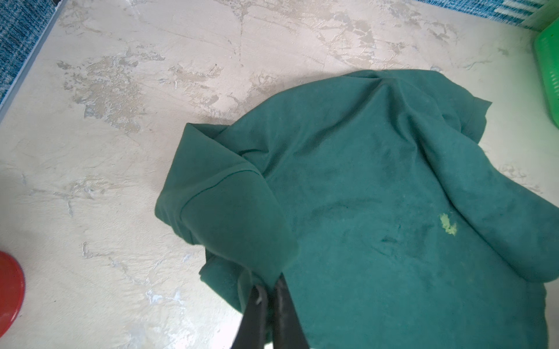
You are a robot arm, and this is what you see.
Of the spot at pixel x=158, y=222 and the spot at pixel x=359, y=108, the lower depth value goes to the spot at pixel x=158, y=222.
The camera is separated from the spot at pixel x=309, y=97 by 26.3 centimetres.
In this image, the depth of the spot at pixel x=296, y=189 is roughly 24.9 centimetres.
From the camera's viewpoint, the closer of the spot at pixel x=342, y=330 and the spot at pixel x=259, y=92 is the spot at pixel x=342, y=330.
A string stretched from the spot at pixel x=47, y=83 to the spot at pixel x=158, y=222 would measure 23.1 centimetres.
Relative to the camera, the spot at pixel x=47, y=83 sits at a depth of 25.5 centimetres.
